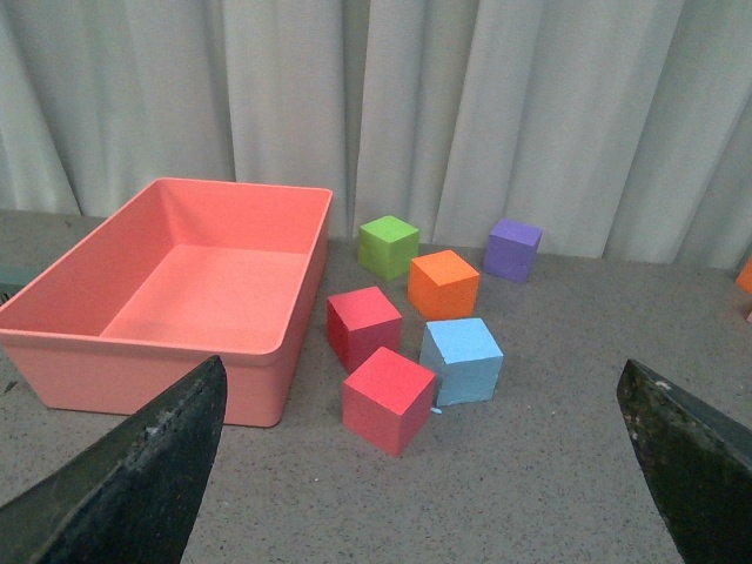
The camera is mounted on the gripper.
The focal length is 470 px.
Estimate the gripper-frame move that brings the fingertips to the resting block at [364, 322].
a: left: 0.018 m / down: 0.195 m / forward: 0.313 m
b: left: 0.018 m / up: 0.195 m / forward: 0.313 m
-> a
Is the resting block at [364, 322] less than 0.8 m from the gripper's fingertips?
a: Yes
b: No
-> a
